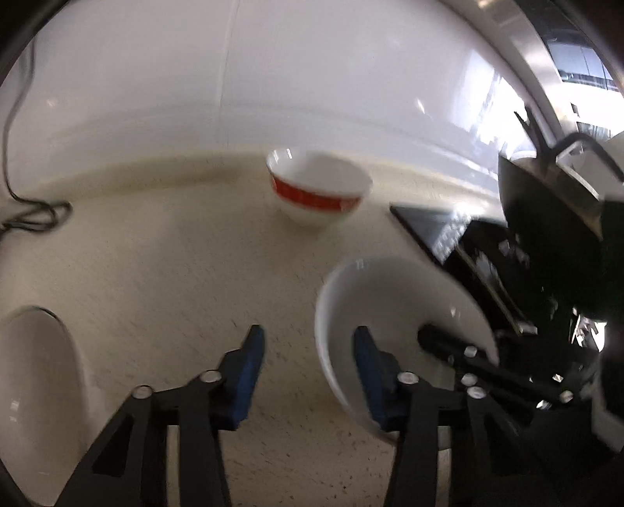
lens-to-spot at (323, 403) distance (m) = 0.12
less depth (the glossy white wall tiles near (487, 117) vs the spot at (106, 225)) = spot at (106, 225)
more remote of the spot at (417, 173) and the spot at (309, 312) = spot at (417, 173)
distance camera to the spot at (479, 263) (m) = 0.24
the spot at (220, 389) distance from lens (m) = 0.07
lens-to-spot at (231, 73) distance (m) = 0.18
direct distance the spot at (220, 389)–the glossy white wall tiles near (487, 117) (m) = 0.55
